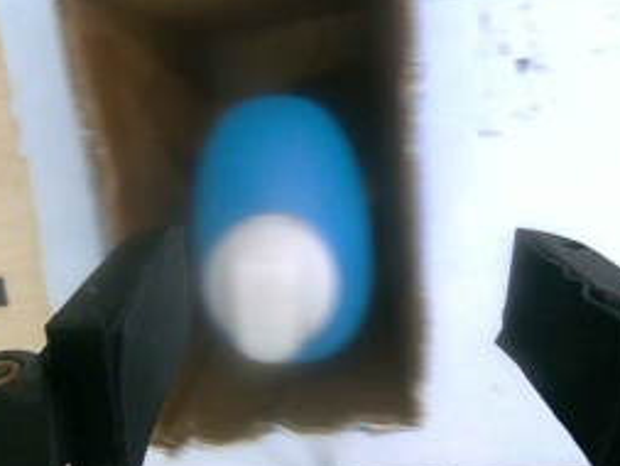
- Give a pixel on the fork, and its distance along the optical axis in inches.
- Not in frame
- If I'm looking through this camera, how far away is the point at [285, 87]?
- About 12.0 inches
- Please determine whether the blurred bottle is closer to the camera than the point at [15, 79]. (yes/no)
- Yes
